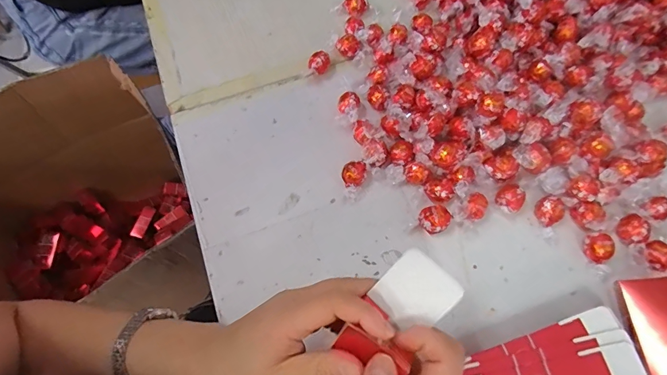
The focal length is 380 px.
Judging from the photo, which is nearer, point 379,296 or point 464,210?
point 379,296

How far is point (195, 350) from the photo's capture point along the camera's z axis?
27.8cm

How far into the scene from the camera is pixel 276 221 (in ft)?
1.40

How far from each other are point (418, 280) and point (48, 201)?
106.8cm

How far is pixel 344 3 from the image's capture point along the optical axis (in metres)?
0.54

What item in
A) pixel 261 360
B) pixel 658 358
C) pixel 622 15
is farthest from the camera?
pixel 622 15

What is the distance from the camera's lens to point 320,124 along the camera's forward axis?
0.47 metres

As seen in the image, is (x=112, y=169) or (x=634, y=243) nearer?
(x=634, y=243)

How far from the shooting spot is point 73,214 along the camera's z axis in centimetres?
100.7

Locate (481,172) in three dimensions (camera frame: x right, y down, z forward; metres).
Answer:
(0.163, -0.016, 0.415)

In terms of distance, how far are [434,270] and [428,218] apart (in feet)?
0.52

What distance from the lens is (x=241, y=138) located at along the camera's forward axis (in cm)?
47.5

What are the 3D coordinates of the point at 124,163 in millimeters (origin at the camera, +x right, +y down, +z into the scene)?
(-580, -68, 1046)

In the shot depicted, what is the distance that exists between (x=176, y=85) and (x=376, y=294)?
408mm

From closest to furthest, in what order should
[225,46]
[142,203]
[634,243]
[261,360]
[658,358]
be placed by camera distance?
[261,360] < [658,358] < [634,243] < [225,46] < [142,203]

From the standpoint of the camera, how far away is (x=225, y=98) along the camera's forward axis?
0.50m

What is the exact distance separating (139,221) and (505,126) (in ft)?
3.34

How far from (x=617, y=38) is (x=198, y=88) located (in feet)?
1.75

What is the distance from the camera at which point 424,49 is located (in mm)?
464

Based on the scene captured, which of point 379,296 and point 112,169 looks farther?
point 112,169

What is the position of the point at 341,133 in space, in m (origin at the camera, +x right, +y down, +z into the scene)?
(0.010, -0.066, 0.463)

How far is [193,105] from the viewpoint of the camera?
496 millimetres

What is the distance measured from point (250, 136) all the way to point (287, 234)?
0.465ft
